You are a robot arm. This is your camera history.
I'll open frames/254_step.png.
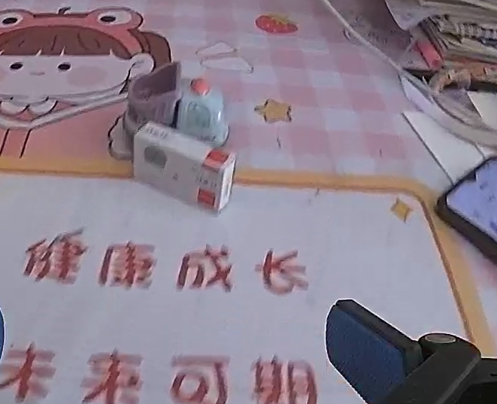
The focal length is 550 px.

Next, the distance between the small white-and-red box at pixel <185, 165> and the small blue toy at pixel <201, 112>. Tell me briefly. Just about 0.037 metres.
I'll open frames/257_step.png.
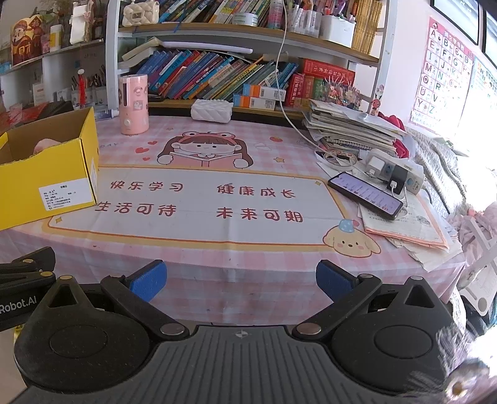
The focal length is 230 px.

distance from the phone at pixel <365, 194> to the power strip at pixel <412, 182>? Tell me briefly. approx 0.175 metres
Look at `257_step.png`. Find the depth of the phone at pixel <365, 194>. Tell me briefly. It's roughly 0.403 metres from the lens.
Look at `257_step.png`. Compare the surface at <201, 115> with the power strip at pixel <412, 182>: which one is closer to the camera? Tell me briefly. The power strip at pixel <412, 182> is closer to the camera.
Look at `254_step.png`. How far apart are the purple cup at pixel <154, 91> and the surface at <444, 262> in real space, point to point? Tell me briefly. The distance is about 0.188 metres.
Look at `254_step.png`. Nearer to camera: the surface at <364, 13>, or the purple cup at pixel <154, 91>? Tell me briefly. The purple cup at pixel <154, 91> is closer.
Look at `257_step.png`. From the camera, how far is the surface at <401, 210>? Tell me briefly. It's about 0.383 metres away.
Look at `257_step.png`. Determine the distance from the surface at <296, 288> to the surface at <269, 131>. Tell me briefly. They're about 0.498 metres apart.
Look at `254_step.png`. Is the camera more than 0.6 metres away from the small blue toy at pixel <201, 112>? no
